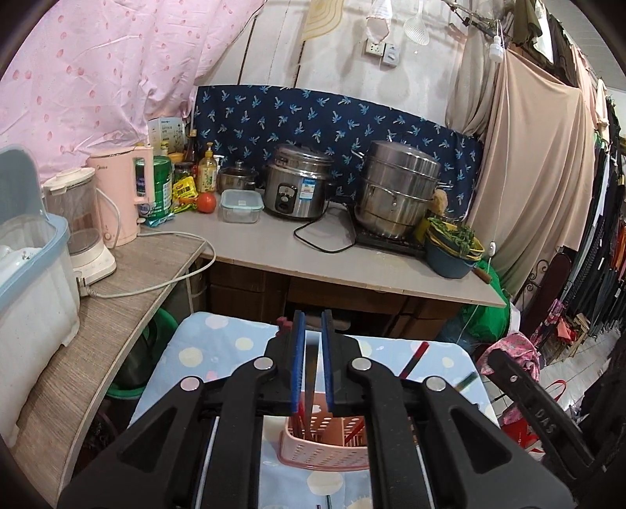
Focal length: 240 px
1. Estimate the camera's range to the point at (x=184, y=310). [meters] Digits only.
0.669
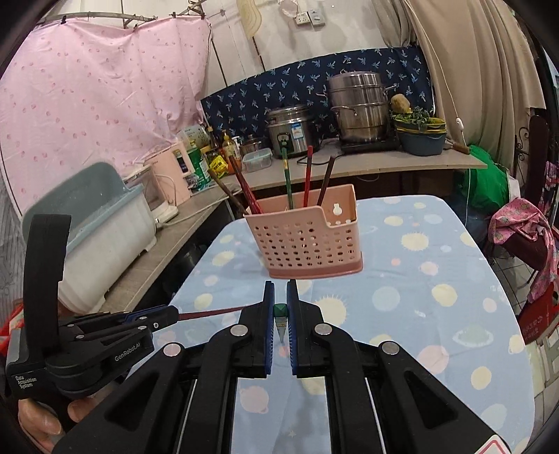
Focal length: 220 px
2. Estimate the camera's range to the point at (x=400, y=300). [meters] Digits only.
0.292
